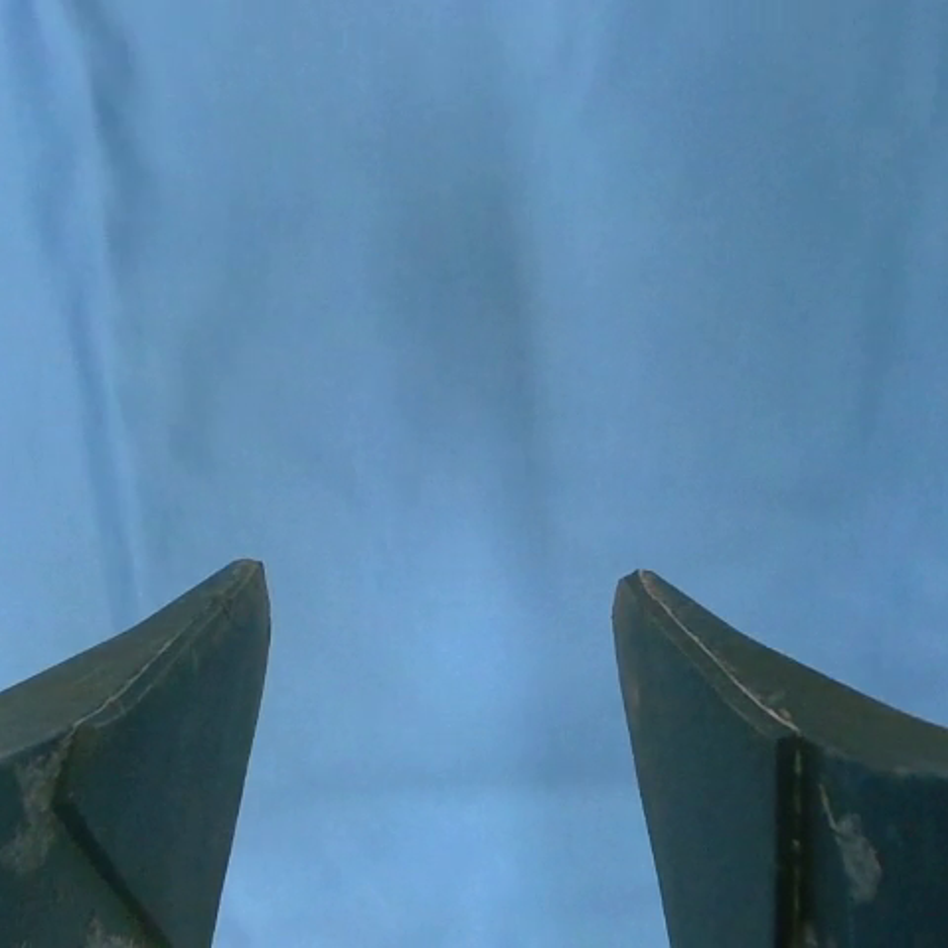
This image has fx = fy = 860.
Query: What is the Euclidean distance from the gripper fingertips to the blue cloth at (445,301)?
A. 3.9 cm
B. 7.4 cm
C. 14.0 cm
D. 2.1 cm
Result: C
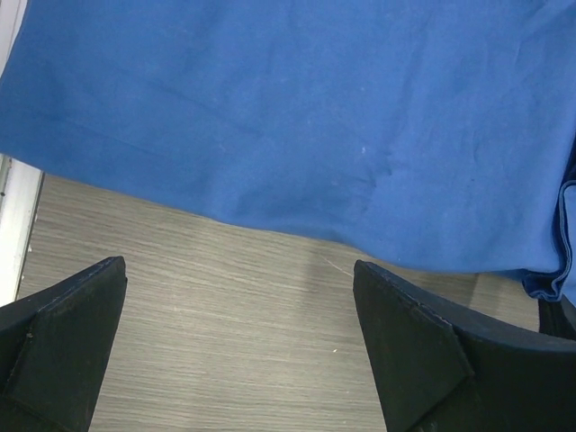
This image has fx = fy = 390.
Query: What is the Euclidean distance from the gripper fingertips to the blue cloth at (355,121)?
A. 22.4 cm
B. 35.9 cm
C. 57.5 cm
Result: A
